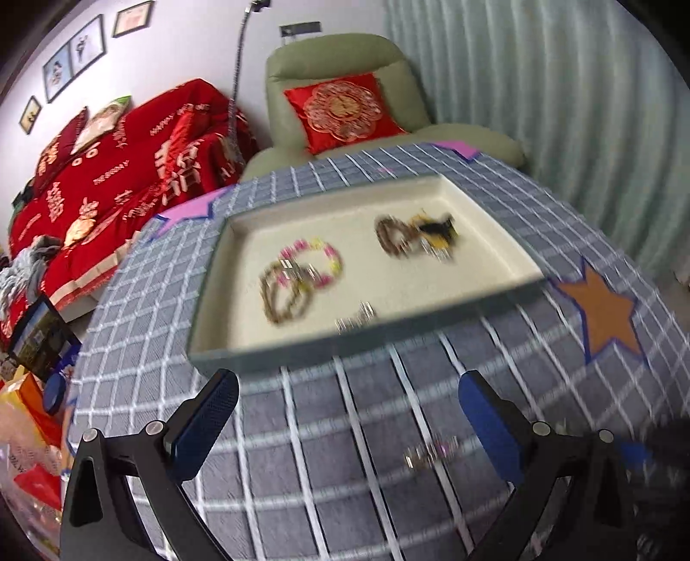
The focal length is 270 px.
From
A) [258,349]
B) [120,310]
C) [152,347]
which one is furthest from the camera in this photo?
[120,310]

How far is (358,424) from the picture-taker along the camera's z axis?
0.508ft

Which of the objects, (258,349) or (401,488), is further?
(258,349)

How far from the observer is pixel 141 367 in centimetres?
19.9

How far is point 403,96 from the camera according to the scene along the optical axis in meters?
1.002

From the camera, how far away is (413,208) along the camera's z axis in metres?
0.319

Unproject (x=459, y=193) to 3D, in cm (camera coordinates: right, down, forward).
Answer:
(13.6, -12.5, 28.9)

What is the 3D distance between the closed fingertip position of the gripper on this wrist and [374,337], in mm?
50

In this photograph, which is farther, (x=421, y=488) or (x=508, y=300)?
(x=508, y=300)

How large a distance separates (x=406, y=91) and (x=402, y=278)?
4.193ft

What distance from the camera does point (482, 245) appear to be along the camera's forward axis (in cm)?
25.6

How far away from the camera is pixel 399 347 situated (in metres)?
0.189

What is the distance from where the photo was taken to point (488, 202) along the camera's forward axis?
324 mm

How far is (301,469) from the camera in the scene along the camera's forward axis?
0.450 ft

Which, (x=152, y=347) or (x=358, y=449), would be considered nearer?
(x=358, y=449)

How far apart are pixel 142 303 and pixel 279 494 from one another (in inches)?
11.22

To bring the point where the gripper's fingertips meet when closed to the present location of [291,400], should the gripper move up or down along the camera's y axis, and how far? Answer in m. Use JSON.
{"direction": "down", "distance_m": 0.037}

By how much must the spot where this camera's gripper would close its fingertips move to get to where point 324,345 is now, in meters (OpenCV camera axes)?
(-0.016, -0.002, 0.042)

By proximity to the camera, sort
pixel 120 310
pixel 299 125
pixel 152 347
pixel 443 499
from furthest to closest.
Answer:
pixel 299 125, pixel 120 310, pixel 152 347, pixel 443 499

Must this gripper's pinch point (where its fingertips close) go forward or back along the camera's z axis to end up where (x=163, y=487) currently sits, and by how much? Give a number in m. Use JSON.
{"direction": "back", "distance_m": 0.091}

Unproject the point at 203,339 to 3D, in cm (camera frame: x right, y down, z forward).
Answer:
(-11.6, 3.5, 18.8)

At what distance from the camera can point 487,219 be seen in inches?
9.76

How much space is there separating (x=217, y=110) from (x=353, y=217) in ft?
4.693

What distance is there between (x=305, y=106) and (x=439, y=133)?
1.827 feet

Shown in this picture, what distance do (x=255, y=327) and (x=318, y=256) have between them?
0.098 m

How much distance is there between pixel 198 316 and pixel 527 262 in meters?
0.287

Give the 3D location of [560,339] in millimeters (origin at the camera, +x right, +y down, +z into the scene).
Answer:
(177, 37, 168)
